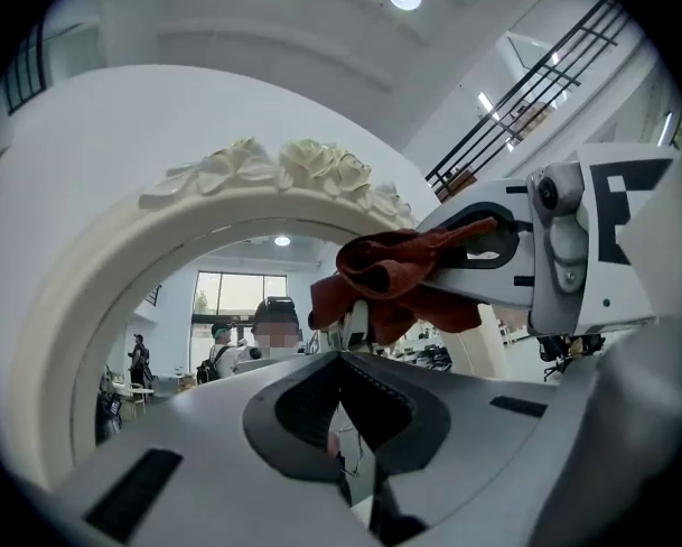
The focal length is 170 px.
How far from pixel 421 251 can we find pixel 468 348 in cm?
20.6

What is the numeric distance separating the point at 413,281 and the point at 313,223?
0.124 meters

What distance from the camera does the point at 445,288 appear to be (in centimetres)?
11.1

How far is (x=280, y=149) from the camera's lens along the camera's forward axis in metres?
0.132

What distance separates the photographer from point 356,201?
169 mm

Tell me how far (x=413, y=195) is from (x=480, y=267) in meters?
0.343

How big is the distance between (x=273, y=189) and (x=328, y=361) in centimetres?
13.7

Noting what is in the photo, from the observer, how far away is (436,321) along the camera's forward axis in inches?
4.90

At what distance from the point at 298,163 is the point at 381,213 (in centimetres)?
10.1

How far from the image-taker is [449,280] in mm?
109

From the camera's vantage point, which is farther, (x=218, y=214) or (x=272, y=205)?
(x=272, y=205)

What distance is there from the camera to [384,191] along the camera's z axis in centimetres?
18.1

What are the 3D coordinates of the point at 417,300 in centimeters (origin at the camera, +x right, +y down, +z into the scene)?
(6.3, 2.3, 13.2)

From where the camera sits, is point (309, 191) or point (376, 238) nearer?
point (376, 238)

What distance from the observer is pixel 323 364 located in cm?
9.1

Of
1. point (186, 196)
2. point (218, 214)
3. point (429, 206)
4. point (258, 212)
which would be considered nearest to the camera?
point (186, 196)

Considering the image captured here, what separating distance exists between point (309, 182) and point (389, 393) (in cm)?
16.6

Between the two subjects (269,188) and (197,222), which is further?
(269,188)

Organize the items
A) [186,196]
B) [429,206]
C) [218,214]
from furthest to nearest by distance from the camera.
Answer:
1. [429,206]
2. [218,214]
3. [186,196]

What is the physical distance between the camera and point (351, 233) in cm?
19.4

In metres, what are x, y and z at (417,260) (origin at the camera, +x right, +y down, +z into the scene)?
(0.047, -0.008, 0.100)

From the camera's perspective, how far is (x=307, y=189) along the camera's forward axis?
0.475ft

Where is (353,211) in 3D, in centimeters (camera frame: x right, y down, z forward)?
(1.3, -6.5, 17.0)
